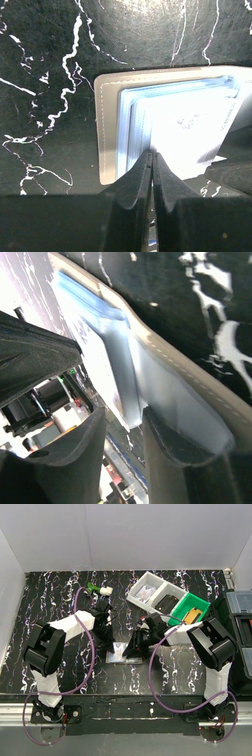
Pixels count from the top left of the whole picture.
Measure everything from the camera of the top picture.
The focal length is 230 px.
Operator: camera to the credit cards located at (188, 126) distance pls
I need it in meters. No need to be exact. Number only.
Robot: 0.13
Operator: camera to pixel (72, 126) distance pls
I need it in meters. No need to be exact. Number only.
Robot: 0.13
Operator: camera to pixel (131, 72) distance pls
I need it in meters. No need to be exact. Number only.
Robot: 0.11
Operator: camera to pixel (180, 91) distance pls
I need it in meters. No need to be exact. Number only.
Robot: 0.12
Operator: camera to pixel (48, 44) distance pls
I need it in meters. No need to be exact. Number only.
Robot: 0.10
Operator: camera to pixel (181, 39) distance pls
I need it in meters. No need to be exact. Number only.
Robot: 0.11
